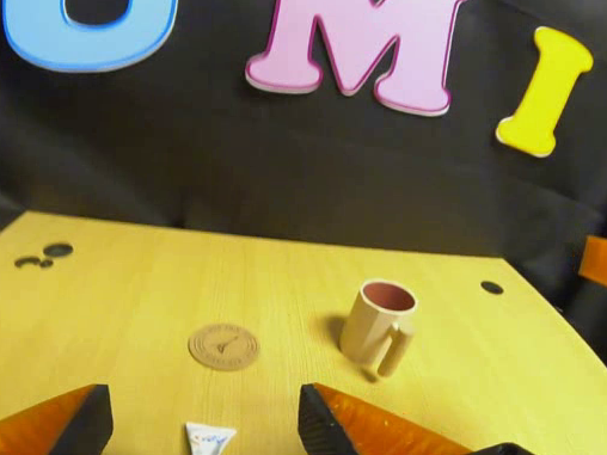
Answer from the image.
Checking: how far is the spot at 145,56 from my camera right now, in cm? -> 49.8
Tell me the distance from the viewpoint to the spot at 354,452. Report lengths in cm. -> 9.9
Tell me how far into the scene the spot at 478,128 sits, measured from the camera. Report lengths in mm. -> 662
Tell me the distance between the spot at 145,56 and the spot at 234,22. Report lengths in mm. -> 152
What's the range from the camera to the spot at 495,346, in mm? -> 540
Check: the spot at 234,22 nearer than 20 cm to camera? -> Nope
